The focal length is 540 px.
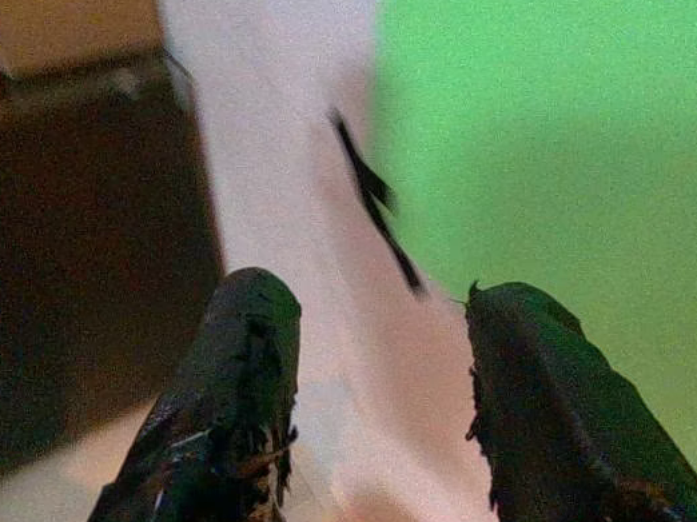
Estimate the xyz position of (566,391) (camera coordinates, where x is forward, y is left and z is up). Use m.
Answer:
(0.066, -0.027, -0.016)

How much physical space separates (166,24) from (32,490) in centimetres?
73.1

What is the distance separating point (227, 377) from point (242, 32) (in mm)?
409

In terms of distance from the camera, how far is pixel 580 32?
177 millimetres

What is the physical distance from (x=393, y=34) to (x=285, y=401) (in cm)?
22.8

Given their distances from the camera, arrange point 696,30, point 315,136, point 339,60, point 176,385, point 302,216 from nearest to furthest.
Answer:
point 176,385 → point 696,30 → point 339,60 → point 315,136 → point 302,216

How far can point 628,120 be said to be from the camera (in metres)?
0.175

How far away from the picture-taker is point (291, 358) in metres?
0.086

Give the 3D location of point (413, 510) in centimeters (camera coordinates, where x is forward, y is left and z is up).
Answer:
(50.5, -6.0, -23.2)

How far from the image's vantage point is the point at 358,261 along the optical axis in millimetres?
393

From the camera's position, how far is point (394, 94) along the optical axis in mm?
278

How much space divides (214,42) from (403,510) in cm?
47.6

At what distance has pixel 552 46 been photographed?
0.617ft

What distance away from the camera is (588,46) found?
17.7 centimetres

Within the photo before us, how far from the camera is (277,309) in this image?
84 mm

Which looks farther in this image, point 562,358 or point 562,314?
point 562,314

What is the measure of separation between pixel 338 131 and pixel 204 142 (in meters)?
0.330

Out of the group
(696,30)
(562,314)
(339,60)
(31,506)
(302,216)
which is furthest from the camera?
(31,506)

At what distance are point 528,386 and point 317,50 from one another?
29.9 centimetres

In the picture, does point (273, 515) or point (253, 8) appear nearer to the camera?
point (273, 515)

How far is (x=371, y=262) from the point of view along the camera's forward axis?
1.225 feet

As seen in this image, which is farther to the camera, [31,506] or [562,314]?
[31,506]

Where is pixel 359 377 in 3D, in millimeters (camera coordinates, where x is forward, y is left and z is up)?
(486, -10, -104)
